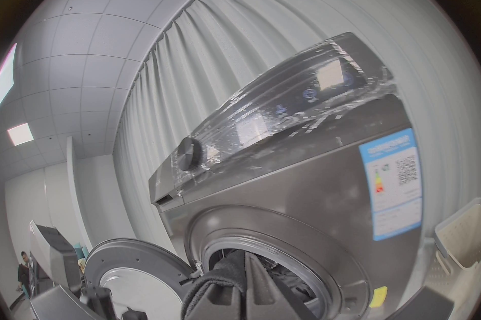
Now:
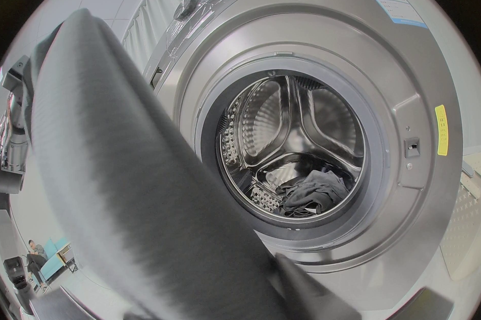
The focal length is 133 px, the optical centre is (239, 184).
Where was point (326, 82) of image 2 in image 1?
[296, 273]
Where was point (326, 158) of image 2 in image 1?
hidden
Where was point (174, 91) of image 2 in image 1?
[184, 219]
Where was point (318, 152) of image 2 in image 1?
hidden
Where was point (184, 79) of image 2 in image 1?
[193, 218]
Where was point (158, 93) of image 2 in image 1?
[169, 208]
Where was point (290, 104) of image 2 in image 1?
hidden
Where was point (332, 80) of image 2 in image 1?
[301, 273]
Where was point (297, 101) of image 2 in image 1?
hidden
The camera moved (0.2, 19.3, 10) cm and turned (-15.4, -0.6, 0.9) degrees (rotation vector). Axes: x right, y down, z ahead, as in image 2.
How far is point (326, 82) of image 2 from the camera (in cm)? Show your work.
Same point in image 1: (296, 273)
Lens distortion: too large to triangulate
Estimated depth ~ 10.0 cm
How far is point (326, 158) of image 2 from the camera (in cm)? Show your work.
Same point in image 1: hidden, so can't triangulate
Estimated depth ~ 37.5 cm
